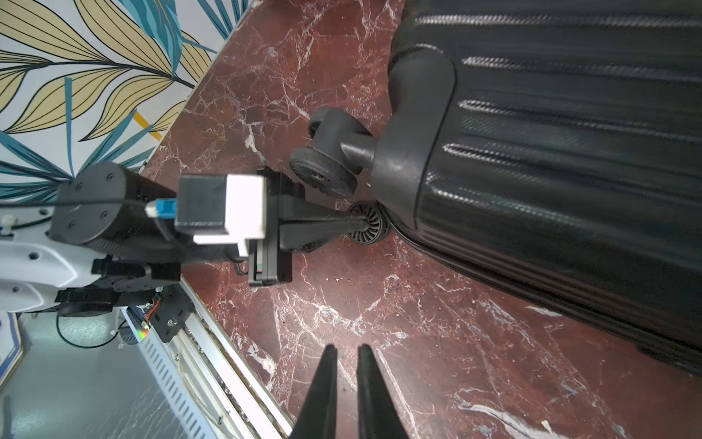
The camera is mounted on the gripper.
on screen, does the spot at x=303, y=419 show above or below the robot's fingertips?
below

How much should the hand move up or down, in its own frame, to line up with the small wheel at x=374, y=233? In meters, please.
down 0.076m

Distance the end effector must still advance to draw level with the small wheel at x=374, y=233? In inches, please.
~8.6in

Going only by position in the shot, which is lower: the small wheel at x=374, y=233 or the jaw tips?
the jaw tips

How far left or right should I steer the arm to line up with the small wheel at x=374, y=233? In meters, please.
right 0.036m

